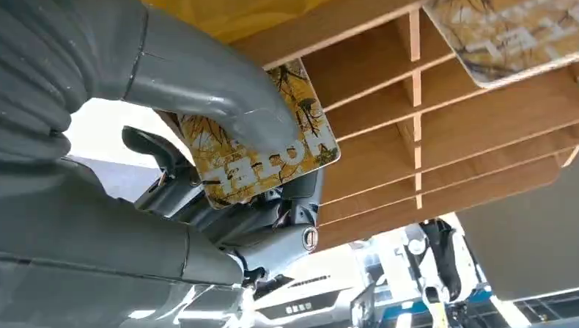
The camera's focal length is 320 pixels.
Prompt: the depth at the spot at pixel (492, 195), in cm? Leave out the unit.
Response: 23.4

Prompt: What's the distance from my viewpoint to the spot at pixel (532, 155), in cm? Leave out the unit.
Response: 20.8

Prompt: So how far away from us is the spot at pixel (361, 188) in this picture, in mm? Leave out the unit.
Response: 217

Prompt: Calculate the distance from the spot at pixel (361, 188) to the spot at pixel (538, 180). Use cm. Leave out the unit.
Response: 12.9

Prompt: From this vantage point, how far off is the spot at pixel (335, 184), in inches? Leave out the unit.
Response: 8.9

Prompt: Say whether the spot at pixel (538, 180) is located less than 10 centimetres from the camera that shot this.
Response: No.

